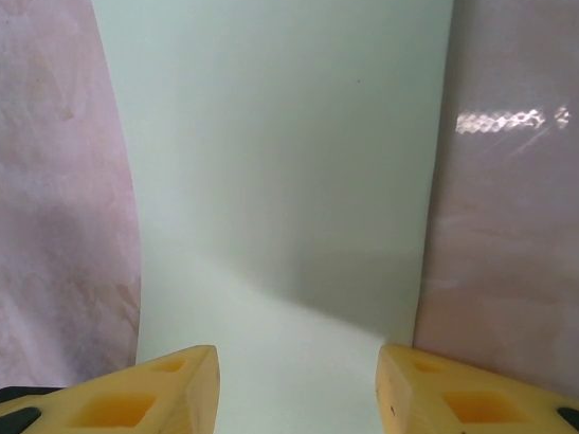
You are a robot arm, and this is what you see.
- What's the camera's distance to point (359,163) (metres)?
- 0.084 m
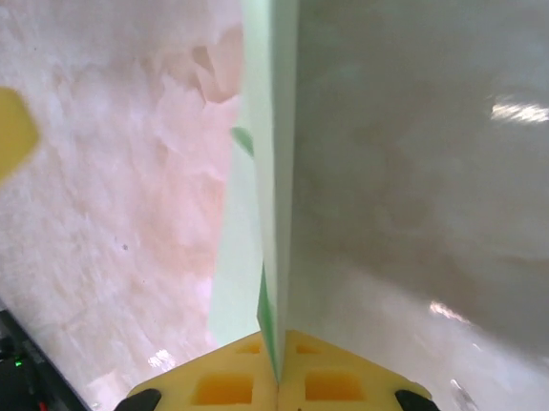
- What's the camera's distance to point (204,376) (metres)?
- 0.069 m
